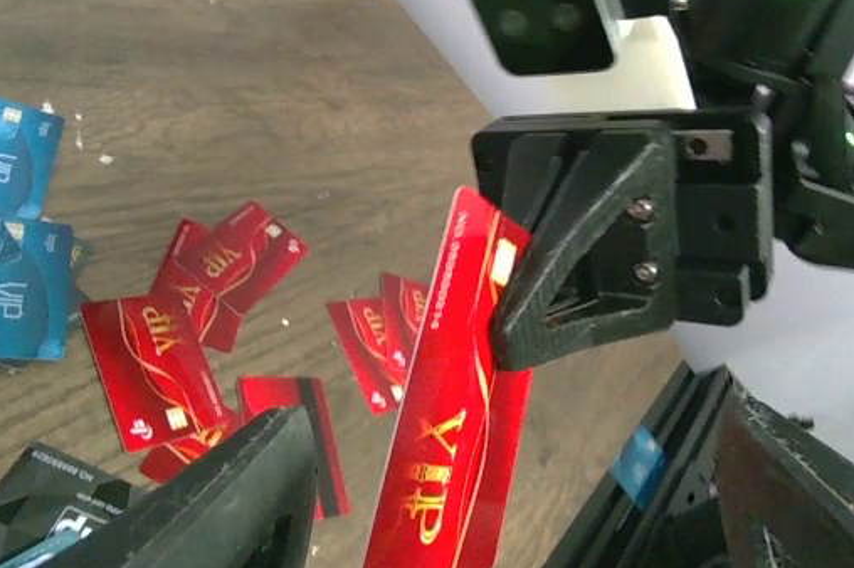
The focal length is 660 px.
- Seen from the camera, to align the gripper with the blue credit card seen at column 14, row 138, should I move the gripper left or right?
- Left
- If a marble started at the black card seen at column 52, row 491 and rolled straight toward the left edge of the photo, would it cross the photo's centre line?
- No
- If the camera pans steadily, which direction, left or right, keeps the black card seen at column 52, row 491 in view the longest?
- Left
